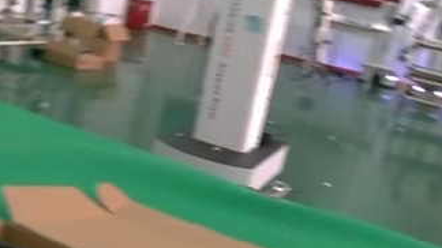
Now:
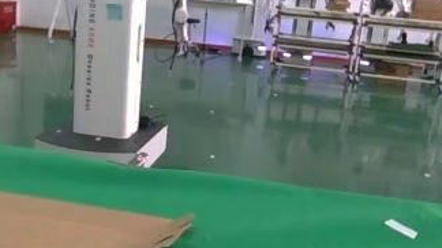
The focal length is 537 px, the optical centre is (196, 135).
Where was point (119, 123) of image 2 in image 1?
[240, 136]
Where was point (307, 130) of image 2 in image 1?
[429, 171]
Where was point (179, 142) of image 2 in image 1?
[293, 163]
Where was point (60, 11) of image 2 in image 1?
[193, 15]
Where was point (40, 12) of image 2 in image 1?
[173, 14]
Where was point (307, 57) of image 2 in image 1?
[441, 95]
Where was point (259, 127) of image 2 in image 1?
[377, 160]
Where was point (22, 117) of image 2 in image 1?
[143, 114]
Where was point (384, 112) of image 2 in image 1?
out of view
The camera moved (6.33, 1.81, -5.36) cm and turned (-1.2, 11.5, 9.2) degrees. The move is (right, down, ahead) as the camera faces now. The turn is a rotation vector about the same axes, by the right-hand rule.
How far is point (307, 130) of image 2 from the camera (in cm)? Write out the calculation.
Same point in image 1: (429, 171)
Lens distortion: small
Without the rotation = (429, 171) rotated by (1.2, -11.5, -9.2) degrees = (312, 131)
Shift in x = 312 - 307 = 5 px, too small to triangulate
Depth ~ 404.1 cm
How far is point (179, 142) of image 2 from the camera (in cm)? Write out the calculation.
Same point in image 1: (293, 163)
Lens distortion: small
Without the rotation = (293, 163) rotated by (1.2, -11.5, -9.2) degrees = (187, 144)
Shift in x = 187 - 179 = 8 px, too small to triangulate
Depth ~ 353.8 cm
